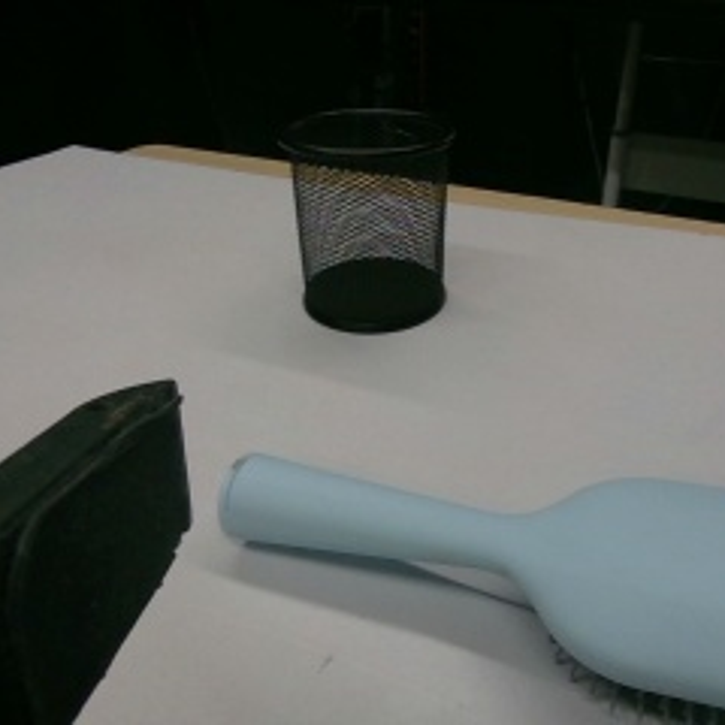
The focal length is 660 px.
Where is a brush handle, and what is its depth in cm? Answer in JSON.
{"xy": [291, 505], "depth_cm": 21.0}
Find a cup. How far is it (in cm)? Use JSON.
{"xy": [367, 152], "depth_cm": 29.9}
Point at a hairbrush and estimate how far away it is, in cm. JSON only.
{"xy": [687, 593], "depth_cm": 16.7}
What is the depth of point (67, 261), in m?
0.428
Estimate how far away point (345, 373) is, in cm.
32.1
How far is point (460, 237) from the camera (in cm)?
46.1
